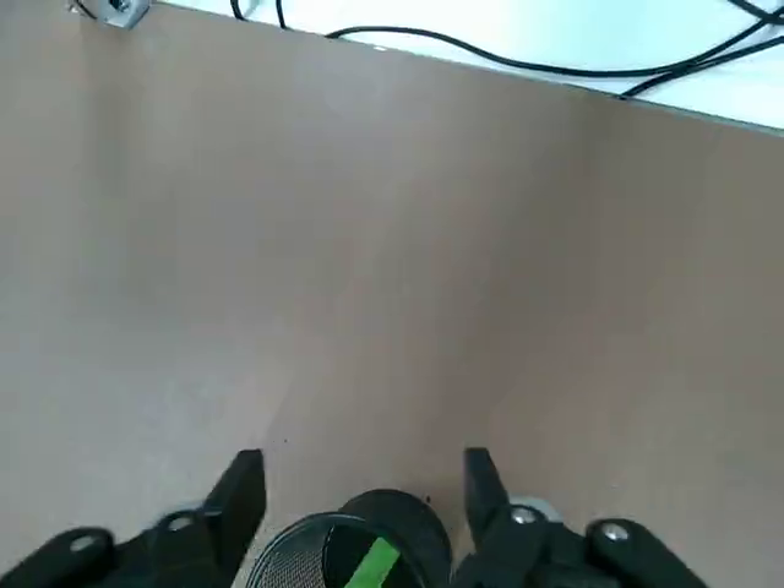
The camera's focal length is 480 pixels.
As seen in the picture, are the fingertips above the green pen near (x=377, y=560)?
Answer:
yes
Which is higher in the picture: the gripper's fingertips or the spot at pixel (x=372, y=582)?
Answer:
the gripper's fingertips
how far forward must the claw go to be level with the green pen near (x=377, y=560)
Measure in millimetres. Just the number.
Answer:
95
